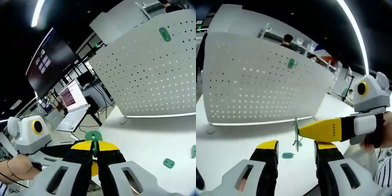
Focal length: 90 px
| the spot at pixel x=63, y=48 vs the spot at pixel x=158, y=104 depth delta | 6.3in. |
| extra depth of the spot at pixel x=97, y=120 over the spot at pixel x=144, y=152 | 25.8in. |
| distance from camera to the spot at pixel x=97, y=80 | 114.0in. |
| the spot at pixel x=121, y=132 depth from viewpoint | 16.1in. |
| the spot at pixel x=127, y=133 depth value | 14.9in. |
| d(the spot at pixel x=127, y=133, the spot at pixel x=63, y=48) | 24.1in. |
